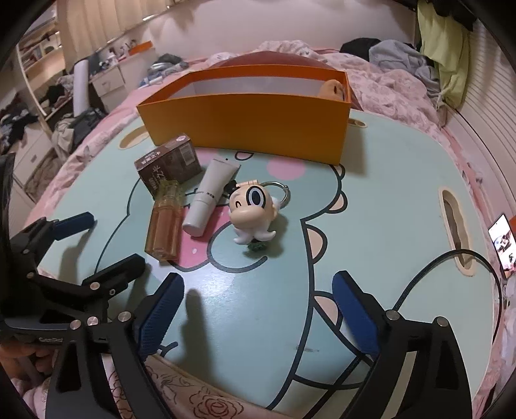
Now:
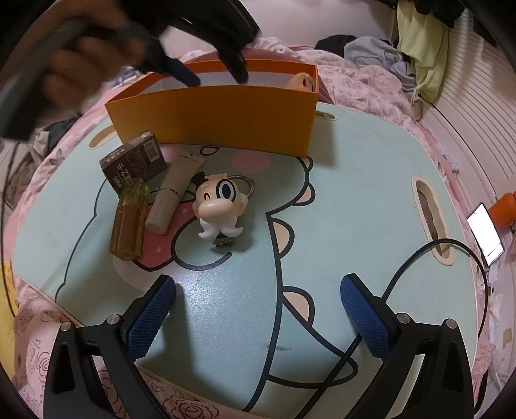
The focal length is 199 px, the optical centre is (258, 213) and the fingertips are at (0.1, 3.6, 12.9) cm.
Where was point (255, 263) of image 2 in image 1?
[289, 267]
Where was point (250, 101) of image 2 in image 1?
[282, 109]
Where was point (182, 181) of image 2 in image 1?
[218, 185]
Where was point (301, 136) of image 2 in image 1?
[334, 144]
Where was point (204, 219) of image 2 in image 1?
[236, 225]
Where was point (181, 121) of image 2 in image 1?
[216, 125]
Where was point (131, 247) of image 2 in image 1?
[166, 247]
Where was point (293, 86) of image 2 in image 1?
[325, 93]
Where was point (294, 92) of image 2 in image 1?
[328, 102]
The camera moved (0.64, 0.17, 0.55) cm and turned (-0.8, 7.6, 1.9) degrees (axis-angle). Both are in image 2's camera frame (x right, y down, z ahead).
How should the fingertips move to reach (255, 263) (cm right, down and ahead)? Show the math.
Same point in image 1: (289, 267)
Lens distortion: small
With the camera's turn undone = (289, 267) rotated by (0.8, -7.6, -1.9) degrees = (264, 263)
Parallax in x = 264 - 255 = 9 px, too small to triangulate
Estimated depth ~ 12.0 cm
Right of the camera = (x - centre x) * depth / focal length = (255 - 258) * 12.0 / 199 = -0.2 cm
Down from the camera = (y - centre y) * depth / focal length = (263 - 213) * 12.0 / 199 = 3.0 cm
Offset = (right, down, depth) - fingertips = (-0.2, 3.0, 12.0) - (0.1, 3.6, 12.9) = (-0.3, -0.6, -0.9) cm
Between the fingers? yes
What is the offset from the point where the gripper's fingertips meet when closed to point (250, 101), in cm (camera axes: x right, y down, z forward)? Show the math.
Same point in image 1: (282, 109)
Lens distortion: too large to triangulate
Estimated depth ~ 14.2 cm
Right of the camera ~ -0.7 cm
Down from the camera ~ -9.1 cm
Offset = (right, down, depth) - fingertips = (-0.7, -9.1, 14.2) - (0.1, 3.6, 12.9) = (-0.8, -12.7, 1.3) cm
Between the fingers? no
